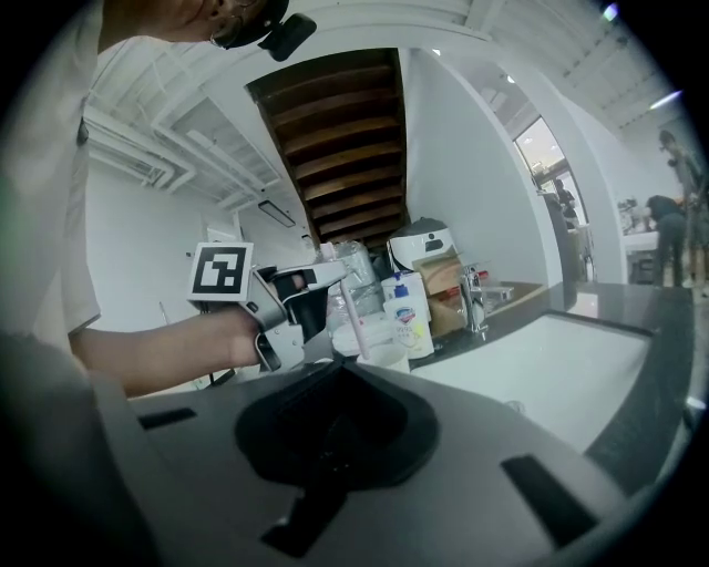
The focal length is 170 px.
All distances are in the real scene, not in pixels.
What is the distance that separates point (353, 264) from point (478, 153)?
1.206m

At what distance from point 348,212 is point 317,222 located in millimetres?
426

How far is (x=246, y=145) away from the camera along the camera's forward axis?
1394mm

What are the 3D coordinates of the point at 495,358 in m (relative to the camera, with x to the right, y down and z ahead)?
(0.304, 0.160, 0.270)

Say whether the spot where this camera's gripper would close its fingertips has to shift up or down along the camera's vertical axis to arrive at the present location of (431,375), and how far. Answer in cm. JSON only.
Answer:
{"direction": "down", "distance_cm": 14.8}

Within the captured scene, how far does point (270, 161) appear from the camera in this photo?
61.31 inches

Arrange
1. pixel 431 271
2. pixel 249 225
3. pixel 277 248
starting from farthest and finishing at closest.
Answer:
pixel 277 248, pixel 249 225, pixel 431 271

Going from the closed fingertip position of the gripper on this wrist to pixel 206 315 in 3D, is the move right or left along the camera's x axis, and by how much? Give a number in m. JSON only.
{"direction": "left", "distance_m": 0.162}

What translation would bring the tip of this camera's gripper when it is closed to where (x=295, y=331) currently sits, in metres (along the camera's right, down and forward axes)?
(-0.059, 0.005, 0.081)

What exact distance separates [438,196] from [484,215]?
0.591m

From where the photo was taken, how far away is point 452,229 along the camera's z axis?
4.362 ft

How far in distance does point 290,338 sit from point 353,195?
204.3 centimetres

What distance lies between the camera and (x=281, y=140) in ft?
3.992

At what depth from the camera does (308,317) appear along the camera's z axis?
0.236 metres

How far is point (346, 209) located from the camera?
6.351ft

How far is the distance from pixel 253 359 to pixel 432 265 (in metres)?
1.124

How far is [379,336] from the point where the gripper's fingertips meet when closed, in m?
0.884

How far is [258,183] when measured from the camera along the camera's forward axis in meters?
1.877

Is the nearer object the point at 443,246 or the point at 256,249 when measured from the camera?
the point at 443,246

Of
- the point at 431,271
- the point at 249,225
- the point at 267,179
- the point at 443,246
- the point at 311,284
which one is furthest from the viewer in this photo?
the point at 249,225

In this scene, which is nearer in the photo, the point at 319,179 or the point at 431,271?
the point at 431,271

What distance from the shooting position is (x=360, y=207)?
80.79 inches

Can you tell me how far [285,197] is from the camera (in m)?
2.691

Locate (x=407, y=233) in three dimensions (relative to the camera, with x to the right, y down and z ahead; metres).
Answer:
(0.456, -0.406, 1.306)

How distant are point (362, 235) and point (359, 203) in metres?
0.505

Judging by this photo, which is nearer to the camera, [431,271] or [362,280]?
[431,271]

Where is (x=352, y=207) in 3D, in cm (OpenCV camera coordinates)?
(1.5, -90.9, 192.6)
